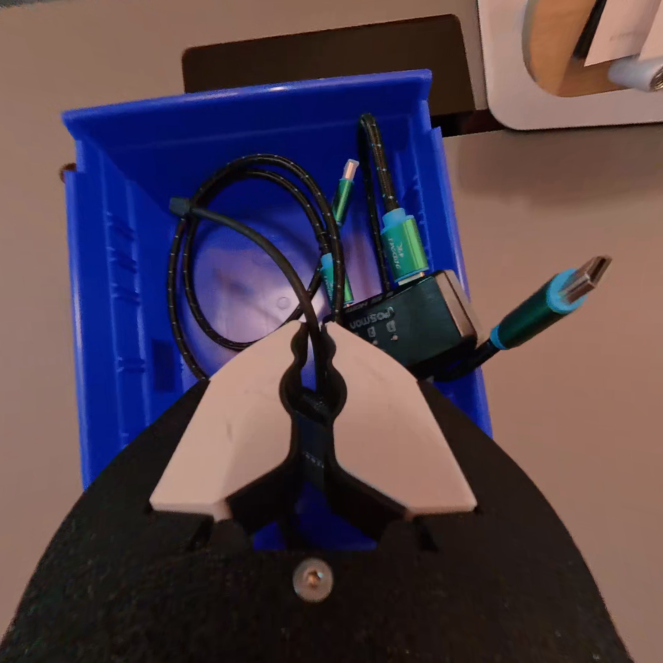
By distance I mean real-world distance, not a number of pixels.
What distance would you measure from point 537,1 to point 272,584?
0.265m

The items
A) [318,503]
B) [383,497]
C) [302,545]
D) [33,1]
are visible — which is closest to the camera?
[383,497]

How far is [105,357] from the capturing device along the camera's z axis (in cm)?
18.5

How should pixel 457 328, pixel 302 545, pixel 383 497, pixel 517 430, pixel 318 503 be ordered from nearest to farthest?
pixel 383 497 → pixel 457 328 → pixel 302 545 → pixel 318 503 → pixel 517 430

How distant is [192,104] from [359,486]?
22.3 cm

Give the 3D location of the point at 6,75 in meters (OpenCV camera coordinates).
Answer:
(-0.297, -0.230, 0.304)

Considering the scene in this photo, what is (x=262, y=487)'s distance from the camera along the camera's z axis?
0.218 ft

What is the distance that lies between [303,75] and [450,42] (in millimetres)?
137

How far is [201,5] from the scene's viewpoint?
0.321 metres

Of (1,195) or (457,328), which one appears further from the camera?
(1,195)

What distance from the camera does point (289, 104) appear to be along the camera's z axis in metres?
0.205

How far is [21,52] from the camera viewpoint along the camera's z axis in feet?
1.009

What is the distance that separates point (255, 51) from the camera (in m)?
0.316

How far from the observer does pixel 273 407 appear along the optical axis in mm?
84

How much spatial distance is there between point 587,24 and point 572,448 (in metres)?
0.276

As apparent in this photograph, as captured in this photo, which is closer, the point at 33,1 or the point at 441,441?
the point at 441,441

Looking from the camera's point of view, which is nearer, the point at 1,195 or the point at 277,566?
the point at 277,566

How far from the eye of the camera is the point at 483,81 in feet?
1.047

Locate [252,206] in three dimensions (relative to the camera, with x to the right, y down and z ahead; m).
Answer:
(-0.069, -0.105, 0.290)

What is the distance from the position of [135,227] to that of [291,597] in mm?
259

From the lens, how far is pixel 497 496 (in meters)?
0.064

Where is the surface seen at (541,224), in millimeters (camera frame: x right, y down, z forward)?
(180, -90, 302)

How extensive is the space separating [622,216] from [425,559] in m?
0.371
